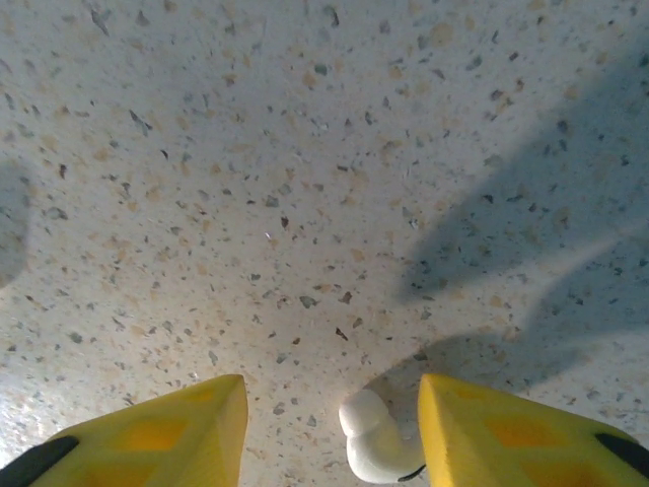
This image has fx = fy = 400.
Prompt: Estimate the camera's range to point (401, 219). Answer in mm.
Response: 92 millimetres

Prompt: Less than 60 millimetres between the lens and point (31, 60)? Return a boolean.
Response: false

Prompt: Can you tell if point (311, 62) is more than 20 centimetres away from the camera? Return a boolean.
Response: false

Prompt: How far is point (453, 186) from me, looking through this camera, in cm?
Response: 8.9 centimetres

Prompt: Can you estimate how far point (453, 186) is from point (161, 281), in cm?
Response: 7.8 centimetres

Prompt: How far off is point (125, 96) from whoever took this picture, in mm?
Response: 94 millimetres

